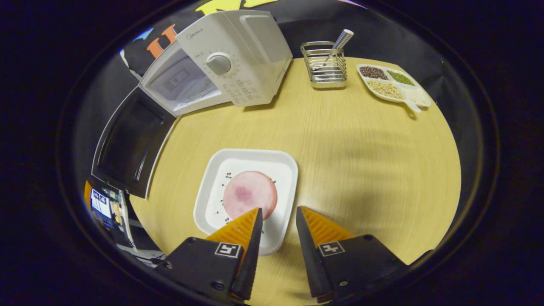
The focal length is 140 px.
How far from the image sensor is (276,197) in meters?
0.162

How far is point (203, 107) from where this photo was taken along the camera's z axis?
30.9cm

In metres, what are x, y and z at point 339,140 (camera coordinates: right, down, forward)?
(0.087, -0.024, 0.170)

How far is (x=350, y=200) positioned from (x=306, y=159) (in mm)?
81

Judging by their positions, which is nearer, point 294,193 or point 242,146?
point 294,193

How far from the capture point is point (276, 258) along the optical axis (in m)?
0.125

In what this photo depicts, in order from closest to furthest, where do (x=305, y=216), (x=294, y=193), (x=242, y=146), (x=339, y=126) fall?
(x=305, y=216) < (x=294, y=193) < (x=339, y=126) < (x=242, y=146)

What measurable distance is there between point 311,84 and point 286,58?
14.9 centimetres

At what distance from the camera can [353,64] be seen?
0.238 m

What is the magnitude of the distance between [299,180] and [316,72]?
235 millimetres

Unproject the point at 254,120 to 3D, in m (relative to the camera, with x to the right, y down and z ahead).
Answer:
(-0.037, -0.075, 0.244)

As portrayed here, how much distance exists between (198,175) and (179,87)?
15.27 inches

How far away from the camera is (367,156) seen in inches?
5.73

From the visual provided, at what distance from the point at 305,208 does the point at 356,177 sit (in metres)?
0.073

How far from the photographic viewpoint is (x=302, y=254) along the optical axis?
11.9 cm

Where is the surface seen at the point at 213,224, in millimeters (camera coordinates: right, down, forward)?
(-94, 118, 170)

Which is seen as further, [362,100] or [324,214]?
[362,100]

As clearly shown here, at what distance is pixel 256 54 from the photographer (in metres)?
0.159

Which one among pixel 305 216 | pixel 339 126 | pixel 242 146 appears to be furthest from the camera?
pixel 242 146

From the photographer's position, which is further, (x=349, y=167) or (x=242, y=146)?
(x=242, y=146)

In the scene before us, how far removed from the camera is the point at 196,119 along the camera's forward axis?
0.338 meters

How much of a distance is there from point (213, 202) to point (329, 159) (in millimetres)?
182

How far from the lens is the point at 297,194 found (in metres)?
0.158
